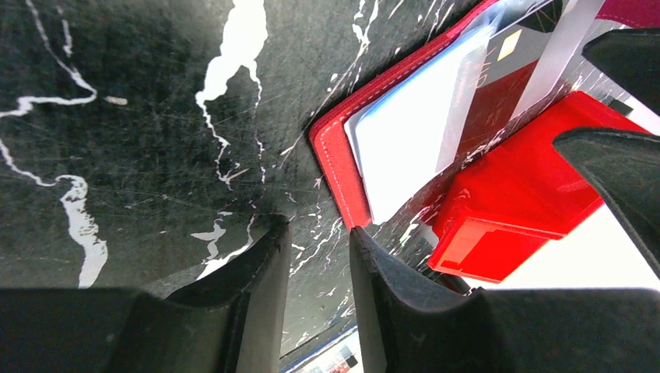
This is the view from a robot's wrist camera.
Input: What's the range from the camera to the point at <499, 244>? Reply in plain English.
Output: I'd say 32.5 centimeters.
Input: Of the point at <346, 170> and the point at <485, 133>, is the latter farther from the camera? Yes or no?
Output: yes
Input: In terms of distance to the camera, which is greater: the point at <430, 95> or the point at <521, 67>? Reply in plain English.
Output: The point at <521, 67> sits farther back.
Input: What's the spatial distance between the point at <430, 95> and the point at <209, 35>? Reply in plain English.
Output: It's about 8.0 centimeters.
